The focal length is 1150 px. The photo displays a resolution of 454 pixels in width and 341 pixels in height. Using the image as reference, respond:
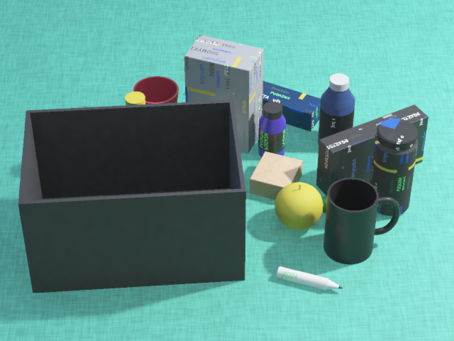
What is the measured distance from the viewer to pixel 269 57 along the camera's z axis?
2043 mm

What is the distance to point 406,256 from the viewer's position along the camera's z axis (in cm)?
166.5

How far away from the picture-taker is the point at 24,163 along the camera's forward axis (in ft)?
5.13

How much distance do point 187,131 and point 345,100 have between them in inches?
10.33

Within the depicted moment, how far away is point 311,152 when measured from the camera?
184.4 centimetres

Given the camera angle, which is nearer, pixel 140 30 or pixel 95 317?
pixel 95 317

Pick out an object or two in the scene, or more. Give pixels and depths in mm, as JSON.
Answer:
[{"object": "box", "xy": [228, 81], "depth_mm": 1761}, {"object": "mug", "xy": [354, 226], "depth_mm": 1604}]

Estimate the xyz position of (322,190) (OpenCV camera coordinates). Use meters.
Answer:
(0.147, 0.031, 1.770)

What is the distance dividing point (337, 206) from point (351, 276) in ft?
0.37

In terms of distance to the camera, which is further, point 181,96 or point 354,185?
point 181,96

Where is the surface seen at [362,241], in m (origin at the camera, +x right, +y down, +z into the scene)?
(0.193, 0.101, 1.628)

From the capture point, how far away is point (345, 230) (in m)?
1.61

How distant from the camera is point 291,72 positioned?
2009 mm

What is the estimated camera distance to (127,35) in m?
2.09

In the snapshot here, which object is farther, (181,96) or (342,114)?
(181,96)

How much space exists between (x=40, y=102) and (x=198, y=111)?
1.275 feet

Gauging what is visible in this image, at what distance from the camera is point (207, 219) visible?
1547mm

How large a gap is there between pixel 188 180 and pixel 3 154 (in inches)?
12.39
